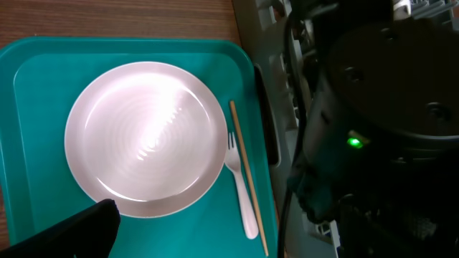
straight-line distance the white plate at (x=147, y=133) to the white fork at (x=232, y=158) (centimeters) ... 11.8
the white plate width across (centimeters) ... 18.5
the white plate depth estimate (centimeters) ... 29.0
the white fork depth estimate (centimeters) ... 33.1
